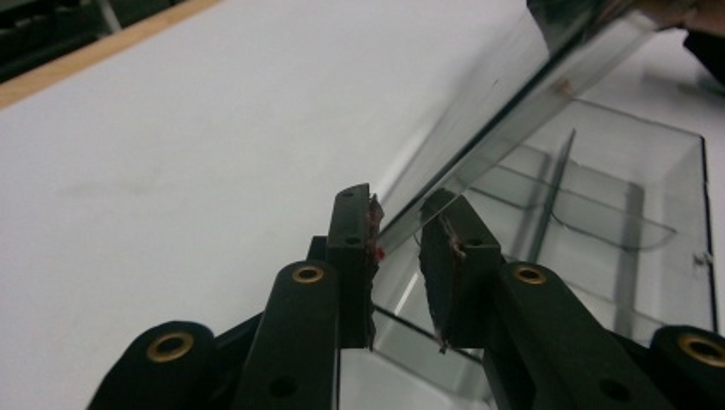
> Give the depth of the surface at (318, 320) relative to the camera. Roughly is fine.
6 centimetres
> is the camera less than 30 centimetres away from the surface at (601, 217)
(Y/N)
Y
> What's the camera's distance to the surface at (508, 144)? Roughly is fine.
26 centimetres
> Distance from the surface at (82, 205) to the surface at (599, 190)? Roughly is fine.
32 centimetres
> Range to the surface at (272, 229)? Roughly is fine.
21 centimetres
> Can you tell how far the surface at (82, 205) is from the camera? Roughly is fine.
22 centimetres
